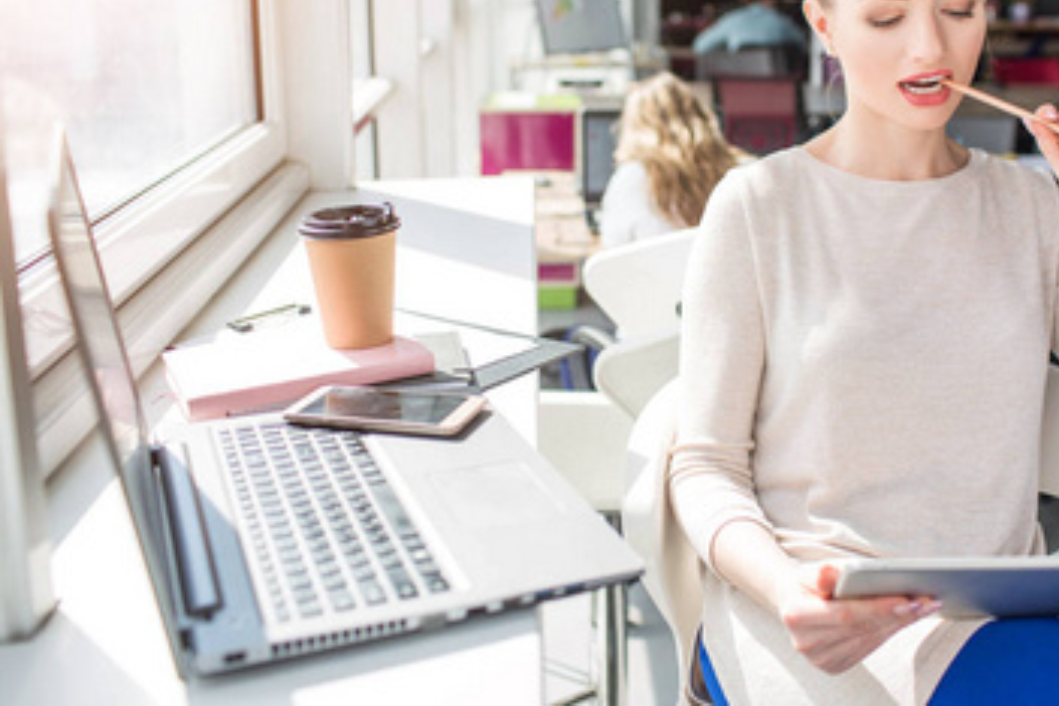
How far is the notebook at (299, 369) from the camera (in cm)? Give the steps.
Edge pixels: (167, 384), (420, 343)
Actual span: about 26.4 cm
Apparent span = sqrt((420 - 167)^2 + (384 - 343)^2) = 256 px
Focal length: about 1230 px
Depth = focal length * actual span / apparent span = 1230 * 26.4 / 256 = 126.8 cm
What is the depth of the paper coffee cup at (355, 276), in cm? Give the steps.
Edge pixels: (348, 204), (348, 350)
Actual span: about 15.6 cm
Apparent span = 350 - 204 = 146 px
Depth = focal length * actual span / apparent span = 1230 * 15.6 / 146 = 131.4 cm
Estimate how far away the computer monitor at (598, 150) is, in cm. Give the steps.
Edge pixels: (598, 108), (598, 203)
Actual span: about 31.6 cm
Apparent span = 203 - 108 = 95 px
Depth = focal length * actual span / apparent span = 1230 * 31.6 / 95 = 409.1 cm
